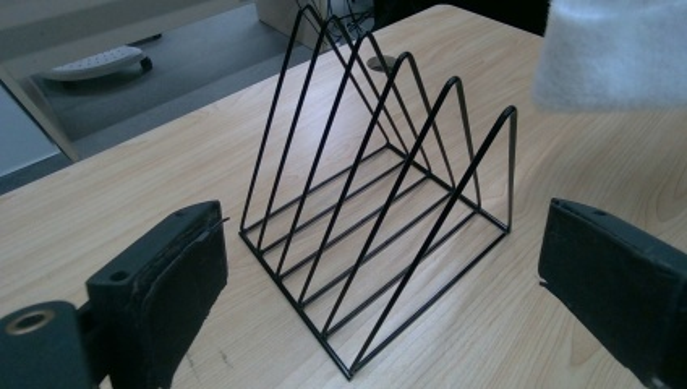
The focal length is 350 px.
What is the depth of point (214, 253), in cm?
8.4
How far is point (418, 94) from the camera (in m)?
0.468
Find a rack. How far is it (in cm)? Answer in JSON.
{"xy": [357, 266], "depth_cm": 22.3}
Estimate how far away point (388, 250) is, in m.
0.313
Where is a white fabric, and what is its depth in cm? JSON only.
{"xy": [614, 51], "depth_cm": 22.6}
